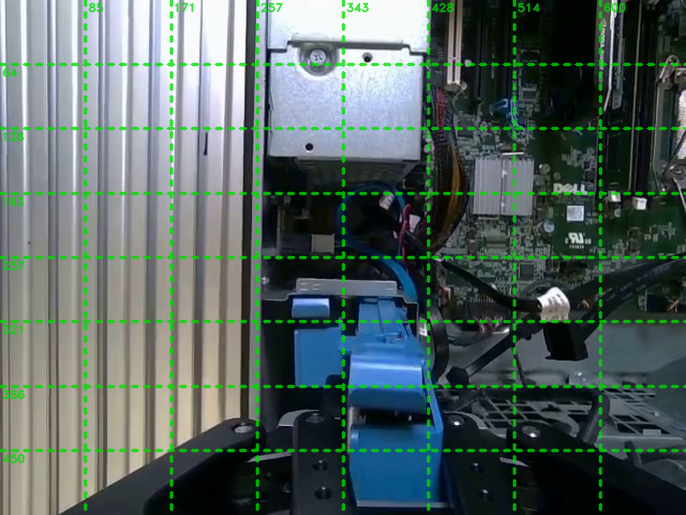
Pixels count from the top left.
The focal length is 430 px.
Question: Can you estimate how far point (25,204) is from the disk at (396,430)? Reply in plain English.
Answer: The distance of the disk at (396,430) from point (25,204) is about 14.4 inches.

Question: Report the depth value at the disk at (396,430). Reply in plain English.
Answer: The camera sees the disk at (396,430) at a depth of 4.1 inches.

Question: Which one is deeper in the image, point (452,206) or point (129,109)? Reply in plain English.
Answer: Out of point (129,109) and point (452,206), the one further from the camera is point (129,109).

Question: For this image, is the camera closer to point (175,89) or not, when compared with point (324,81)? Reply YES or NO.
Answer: NO.

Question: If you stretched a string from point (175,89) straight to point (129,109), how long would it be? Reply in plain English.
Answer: The estimated distance from point (129,109) to point (175,89) is 1.5 inches.

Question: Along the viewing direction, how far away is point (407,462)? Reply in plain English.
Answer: The photo places point (407,462) at a depth of 4.0 inches.

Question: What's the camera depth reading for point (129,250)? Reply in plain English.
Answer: The camera is separated from point (129,250) by 13.3 inches.

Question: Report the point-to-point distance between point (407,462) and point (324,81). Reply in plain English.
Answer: The Euclidean distance from point (407,462) to point (324,81) measures 5.6 inches.

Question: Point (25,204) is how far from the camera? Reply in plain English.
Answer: In this image, the depth of point (25,204) is roughly 13.2 inches.

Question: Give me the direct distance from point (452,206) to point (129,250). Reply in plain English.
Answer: A string stretched from point (452,206) to point (129,250) would measure 10.0 inches.

